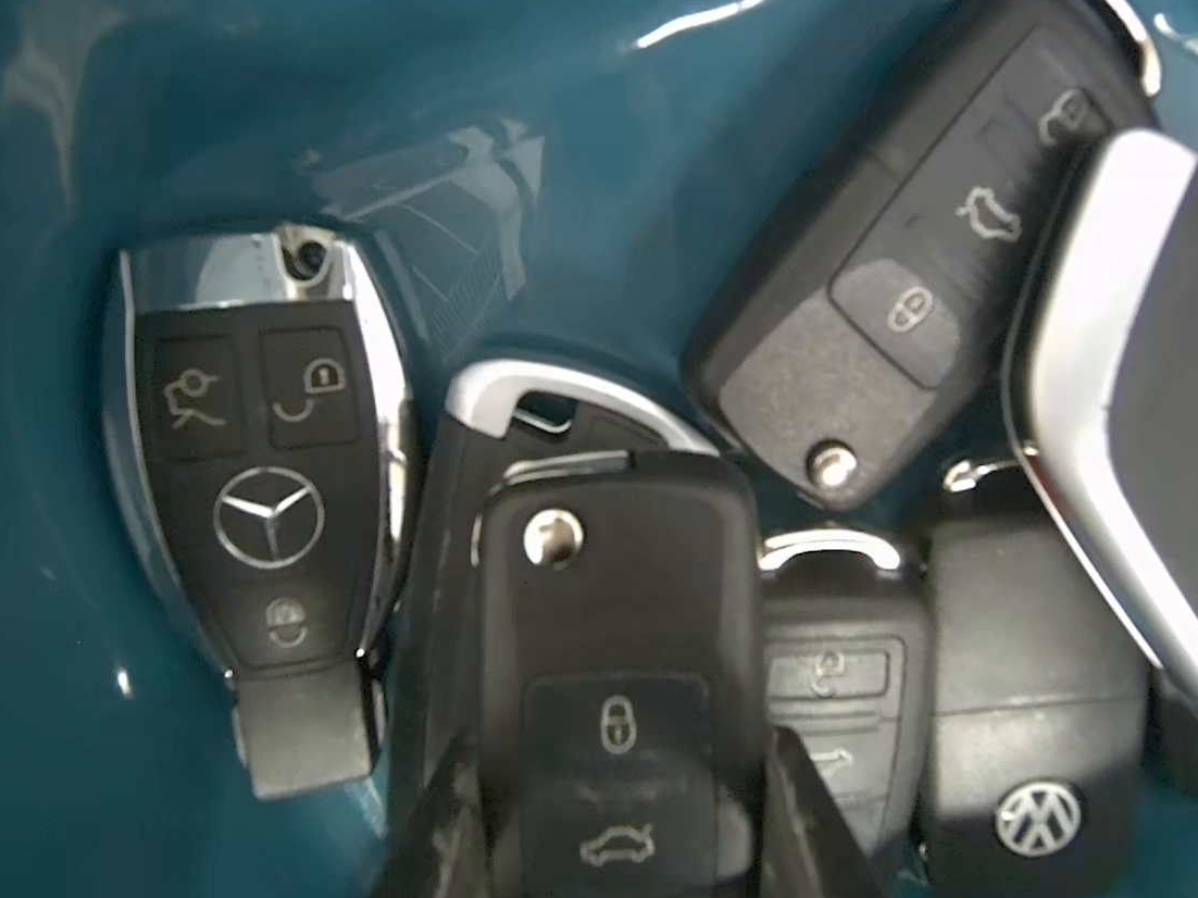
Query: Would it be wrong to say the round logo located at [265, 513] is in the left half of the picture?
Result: No.
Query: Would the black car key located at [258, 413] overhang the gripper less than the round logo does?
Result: No.
